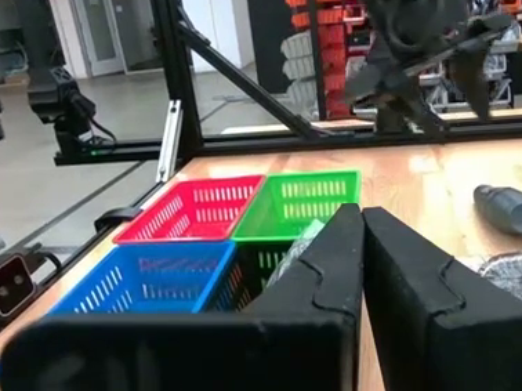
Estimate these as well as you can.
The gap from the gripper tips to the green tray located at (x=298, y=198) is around 418mm.
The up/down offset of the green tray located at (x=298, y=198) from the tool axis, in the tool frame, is 189mm down.
